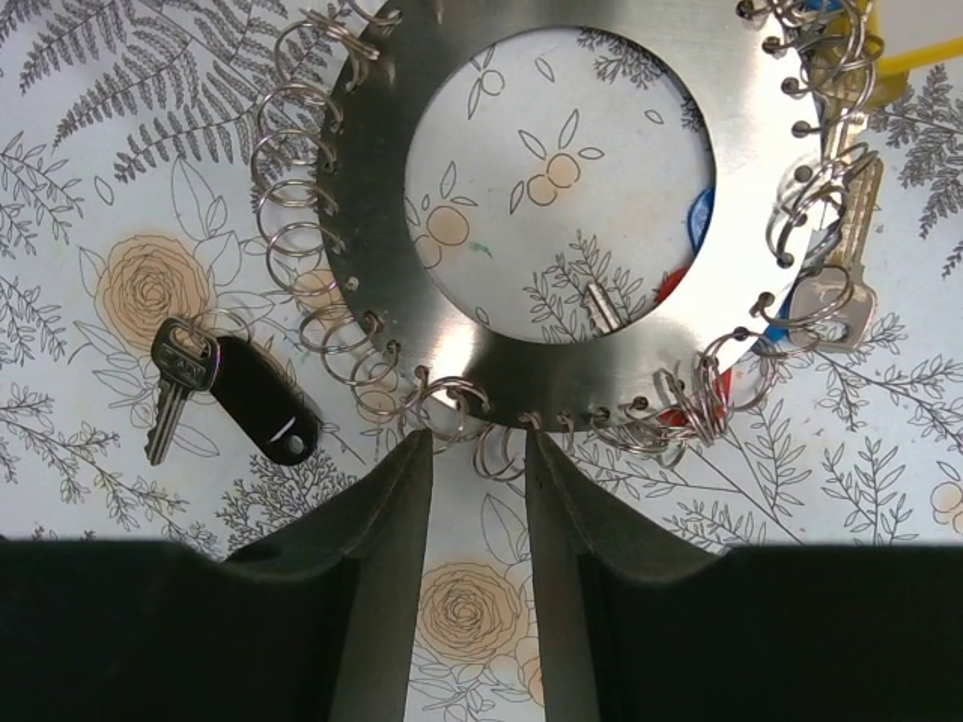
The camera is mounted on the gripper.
quick one: does the silver key near x=185, y=354 move right or left to get to the blue-tagged key near x=700, y=214? Answer: right
Picture-wise, is the silver key near x=185, y=354 up or down from the blue-tagged key near x=700, y=214? Answer: down
Does moving the gripper forward 2.7 cm result in the fingertips stopping short of the silver key near x=185, y=354? (Y/N) Answer: Y
Would the fingertips go beyond being level with the blue-tagged key near x=700, y=214 if the gripper moved 3 cm the way it points? (Y/N) Answer: N
